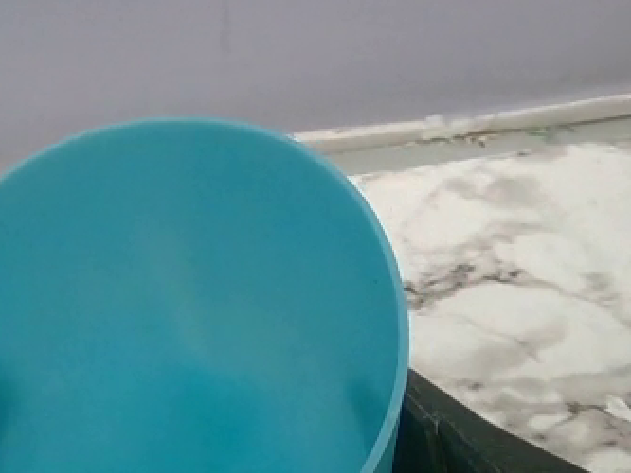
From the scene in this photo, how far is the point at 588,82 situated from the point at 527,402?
0.20 metres

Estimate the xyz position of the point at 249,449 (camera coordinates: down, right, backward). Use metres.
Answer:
(0.049, -0.015, -0.169)

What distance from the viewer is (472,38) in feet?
1.26

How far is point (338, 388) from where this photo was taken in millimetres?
150

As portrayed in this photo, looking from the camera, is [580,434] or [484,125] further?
[484,125]

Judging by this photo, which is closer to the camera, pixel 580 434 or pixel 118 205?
pixel 118 205

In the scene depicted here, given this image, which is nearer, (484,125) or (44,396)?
(44,396)

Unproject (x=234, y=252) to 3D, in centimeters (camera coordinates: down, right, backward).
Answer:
(0.3, -1.6, -14.7)

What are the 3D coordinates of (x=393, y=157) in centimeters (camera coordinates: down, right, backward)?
(-3.9, 3.8, -38.5)

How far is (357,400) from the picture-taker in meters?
0.14

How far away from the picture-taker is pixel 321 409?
156 mm

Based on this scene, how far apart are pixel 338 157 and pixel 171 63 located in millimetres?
96

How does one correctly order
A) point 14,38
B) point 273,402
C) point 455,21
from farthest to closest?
point 455,21
point 14,38
point 273,402

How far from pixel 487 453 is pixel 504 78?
33.6cm

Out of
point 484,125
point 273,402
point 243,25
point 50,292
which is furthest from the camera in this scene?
point 484,125

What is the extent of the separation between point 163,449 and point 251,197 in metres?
0.07

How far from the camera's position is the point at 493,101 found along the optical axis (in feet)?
1.36

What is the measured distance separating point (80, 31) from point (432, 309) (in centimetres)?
19.8

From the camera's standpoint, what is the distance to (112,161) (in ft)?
0.44

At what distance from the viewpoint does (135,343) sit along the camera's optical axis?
0.509 feet

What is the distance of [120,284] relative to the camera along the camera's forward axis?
147 mm

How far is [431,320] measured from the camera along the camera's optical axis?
31.6 centimetres
